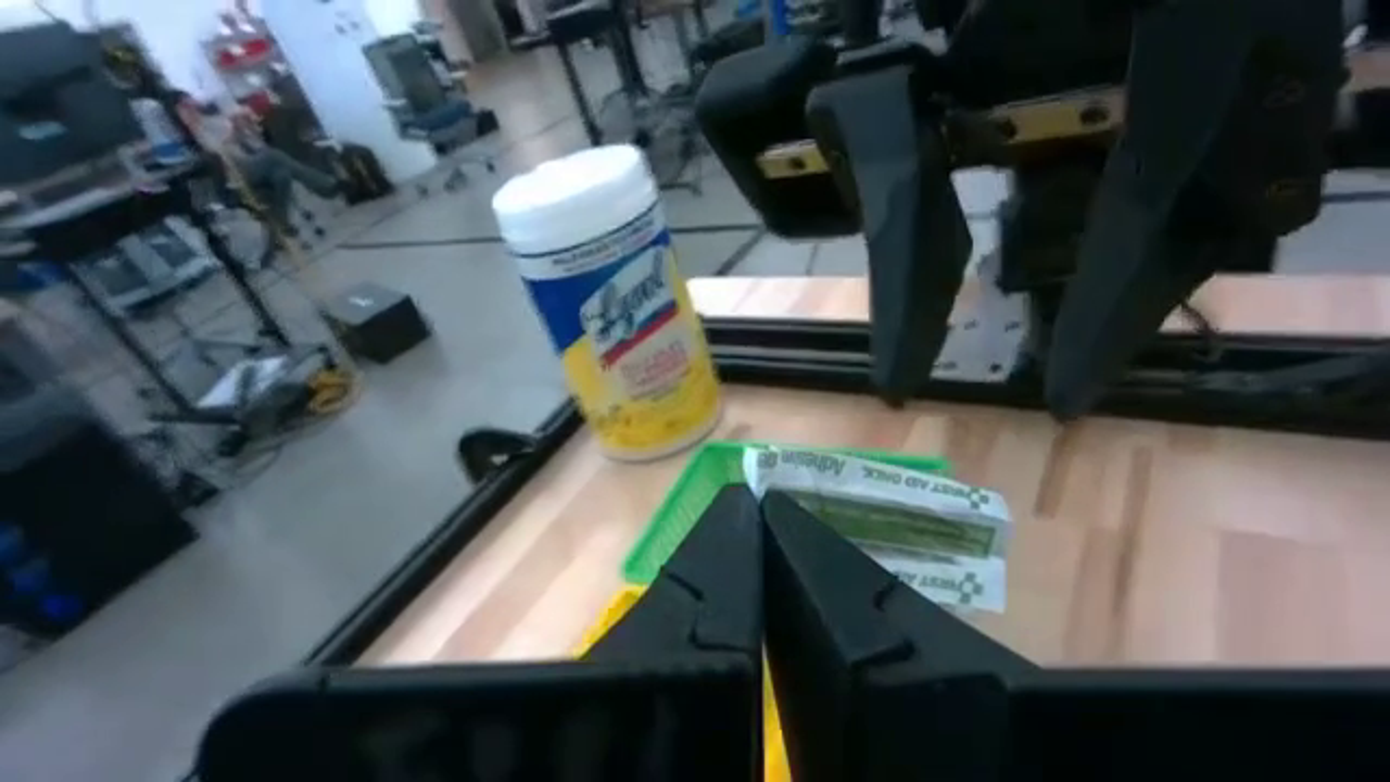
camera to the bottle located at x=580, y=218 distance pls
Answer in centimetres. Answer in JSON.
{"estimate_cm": 43.5}
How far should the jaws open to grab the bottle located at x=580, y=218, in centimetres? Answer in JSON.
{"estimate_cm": 9.7}
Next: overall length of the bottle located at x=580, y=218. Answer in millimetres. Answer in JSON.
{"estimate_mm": 221}
